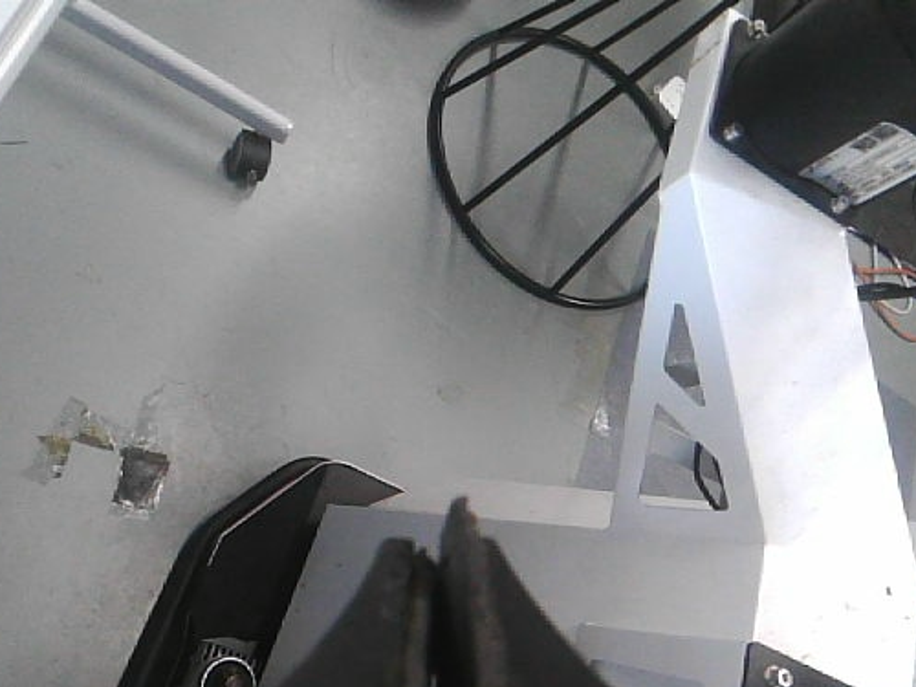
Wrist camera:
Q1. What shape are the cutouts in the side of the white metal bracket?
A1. Roughly triangular

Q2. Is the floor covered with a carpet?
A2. No, the floor is bare, smooth and grey.

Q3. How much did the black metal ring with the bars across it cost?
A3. The photo can't show what it cost.

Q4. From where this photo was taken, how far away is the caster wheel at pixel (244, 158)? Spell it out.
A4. One hundred two centimetres.

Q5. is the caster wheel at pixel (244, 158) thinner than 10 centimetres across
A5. Yep.

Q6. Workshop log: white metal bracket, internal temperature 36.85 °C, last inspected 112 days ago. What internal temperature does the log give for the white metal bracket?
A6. 36.85 °C

